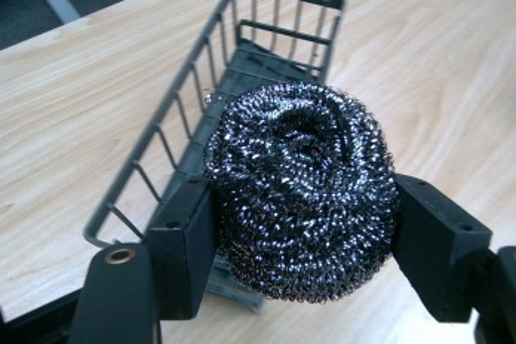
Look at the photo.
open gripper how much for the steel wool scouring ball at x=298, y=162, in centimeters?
Roughly 4.7 centimeters.
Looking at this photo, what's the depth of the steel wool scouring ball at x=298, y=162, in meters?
Looks like 0.085 meters.
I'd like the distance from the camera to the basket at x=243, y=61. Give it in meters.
About 0.291 meters from the camera.
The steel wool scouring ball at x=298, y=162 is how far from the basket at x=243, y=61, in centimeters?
Approximately 23.1 centimeters.
